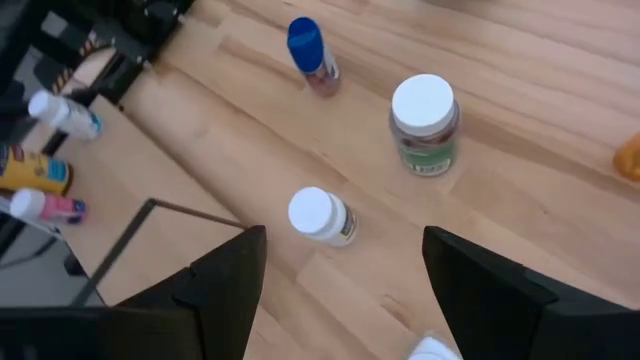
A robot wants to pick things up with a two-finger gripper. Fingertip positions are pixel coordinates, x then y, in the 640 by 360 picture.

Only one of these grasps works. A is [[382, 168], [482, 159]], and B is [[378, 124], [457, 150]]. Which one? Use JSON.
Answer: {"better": "B", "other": "misses"}

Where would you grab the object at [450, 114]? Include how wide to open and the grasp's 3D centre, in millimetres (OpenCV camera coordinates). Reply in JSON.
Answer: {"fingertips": [[379, 129], [474, 113]], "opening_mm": 82, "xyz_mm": [97, -56, 294]}

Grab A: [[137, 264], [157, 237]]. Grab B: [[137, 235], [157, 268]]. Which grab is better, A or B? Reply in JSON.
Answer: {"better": "B", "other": "too_narrow"}

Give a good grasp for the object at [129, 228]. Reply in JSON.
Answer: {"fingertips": [[139, 240], [155, 261]]}

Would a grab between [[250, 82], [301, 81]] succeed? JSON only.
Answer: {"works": false, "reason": "misses"}

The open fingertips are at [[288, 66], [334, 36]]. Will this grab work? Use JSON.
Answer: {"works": true}

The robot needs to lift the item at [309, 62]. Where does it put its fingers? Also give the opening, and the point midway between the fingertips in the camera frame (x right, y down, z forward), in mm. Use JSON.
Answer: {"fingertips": [[289, 59], [334, 46]], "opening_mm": 59, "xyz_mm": [-7, -158, 395]}

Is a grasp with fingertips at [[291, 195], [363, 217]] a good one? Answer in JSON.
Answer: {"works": true}

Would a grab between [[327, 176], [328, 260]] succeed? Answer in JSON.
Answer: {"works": true}

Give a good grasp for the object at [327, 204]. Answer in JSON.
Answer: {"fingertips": [[305, 246], [340, 186]]}

